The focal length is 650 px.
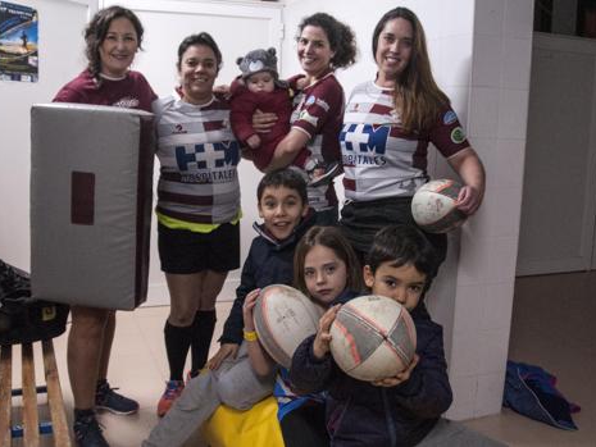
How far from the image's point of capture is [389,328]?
156 centimetres

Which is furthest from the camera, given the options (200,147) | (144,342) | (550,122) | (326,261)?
(550,122)

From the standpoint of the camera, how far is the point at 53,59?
3758 mm

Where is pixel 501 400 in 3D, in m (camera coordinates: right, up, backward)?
(0.90, -0.78, -2.91)

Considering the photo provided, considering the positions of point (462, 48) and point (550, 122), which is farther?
point (550, 122)

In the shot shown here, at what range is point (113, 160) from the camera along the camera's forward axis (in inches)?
80.4

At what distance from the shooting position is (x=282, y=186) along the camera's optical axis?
2.23 metres

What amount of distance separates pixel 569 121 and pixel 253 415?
175 inches

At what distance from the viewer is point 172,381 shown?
2661 mm

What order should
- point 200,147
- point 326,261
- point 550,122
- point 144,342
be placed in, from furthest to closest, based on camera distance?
point 550,122 > point 144,342 > point 200,147 > point 326,261

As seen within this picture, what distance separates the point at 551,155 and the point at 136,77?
4.08 m

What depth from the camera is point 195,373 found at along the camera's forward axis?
105 inches

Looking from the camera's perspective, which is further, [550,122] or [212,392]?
[550,122]

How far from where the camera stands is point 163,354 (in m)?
3.42

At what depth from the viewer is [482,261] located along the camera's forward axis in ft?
8.90

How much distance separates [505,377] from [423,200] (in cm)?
120

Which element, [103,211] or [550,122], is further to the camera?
[550,122]

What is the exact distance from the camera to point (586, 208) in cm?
575

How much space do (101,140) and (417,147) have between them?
3.58ft

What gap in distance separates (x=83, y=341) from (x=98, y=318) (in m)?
0.09

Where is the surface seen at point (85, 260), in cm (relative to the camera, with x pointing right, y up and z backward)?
(-69, -12, -210)

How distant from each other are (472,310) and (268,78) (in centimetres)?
126

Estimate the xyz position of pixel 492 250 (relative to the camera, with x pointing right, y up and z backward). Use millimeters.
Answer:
(806, -112, -2728)
